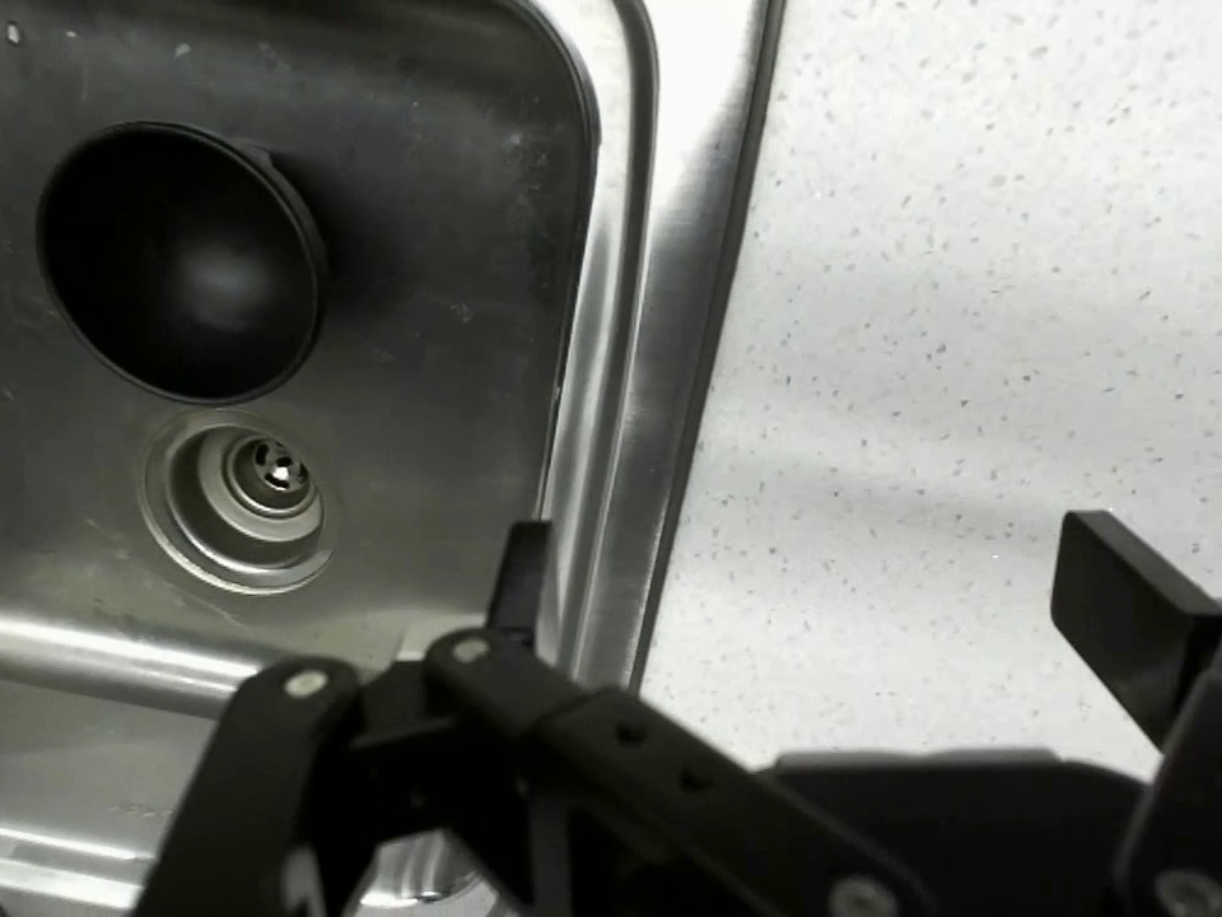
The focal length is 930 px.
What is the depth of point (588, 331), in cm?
32.4
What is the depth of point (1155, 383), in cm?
32.4
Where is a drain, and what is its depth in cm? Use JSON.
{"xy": [243, 511], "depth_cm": 52.9}
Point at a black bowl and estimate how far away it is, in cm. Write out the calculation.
Pixel: (177, 266)
Opposite edges: (93, 345), (274, 178)
Span in pixels = sqrt((274 - 93)^2 + (345 - 178)^2) = 246 px
Actual span: about 10.8 cm
Distance = focal length * actual span / span in pixels = 930 * 10.8 / 246 = 40.8 cm
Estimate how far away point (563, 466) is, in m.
0.343
